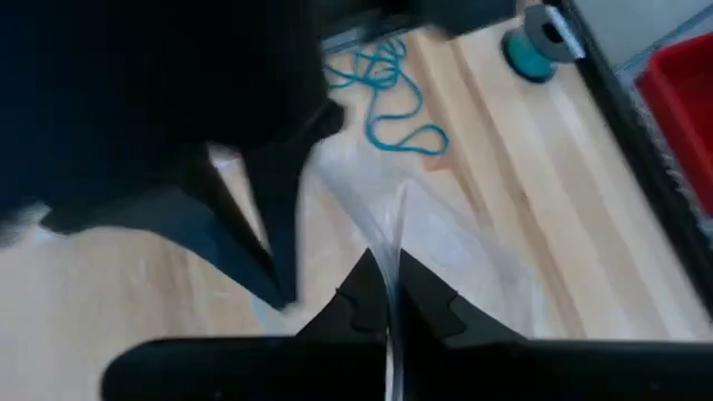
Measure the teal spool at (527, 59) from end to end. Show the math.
True span ≈ 6.4 cm
Endpoints: (505, 34), (547, 81)
Span in pixels = √((547 − 505)² + (81 − 34)²) = 63 px
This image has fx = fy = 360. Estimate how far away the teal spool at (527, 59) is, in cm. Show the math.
Depth = focal length × true span / span in pixels = 360 × 6.4 / 63 = 36.6 cm
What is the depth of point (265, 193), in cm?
10.3
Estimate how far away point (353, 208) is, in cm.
25.8
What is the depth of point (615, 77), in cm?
37.5
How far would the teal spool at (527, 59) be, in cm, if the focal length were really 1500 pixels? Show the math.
Depth = focal length × true span / span in pixels = 1500 × 6.4 / 63 = 152.4 cm
